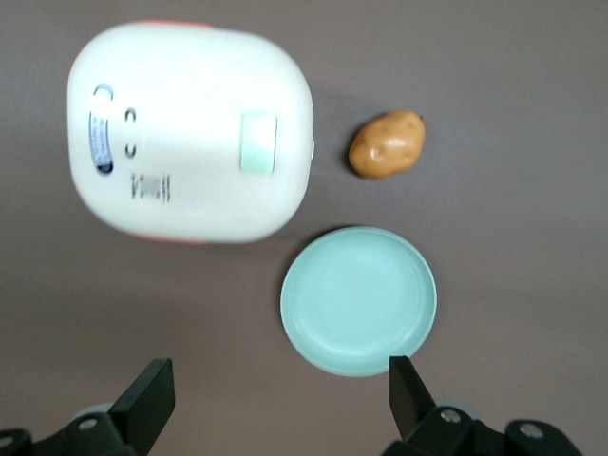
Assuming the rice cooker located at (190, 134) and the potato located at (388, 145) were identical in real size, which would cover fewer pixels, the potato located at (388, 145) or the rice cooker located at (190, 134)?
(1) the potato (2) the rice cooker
1
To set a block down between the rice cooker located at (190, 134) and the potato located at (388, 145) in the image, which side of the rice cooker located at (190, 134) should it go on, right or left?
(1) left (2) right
2
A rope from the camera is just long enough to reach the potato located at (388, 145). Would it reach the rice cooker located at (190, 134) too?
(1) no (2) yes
2
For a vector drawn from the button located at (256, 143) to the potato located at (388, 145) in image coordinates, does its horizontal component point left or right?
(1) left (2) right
2
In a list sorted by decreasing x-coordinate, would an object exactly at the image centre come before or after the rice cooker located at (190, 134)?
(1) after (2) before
2
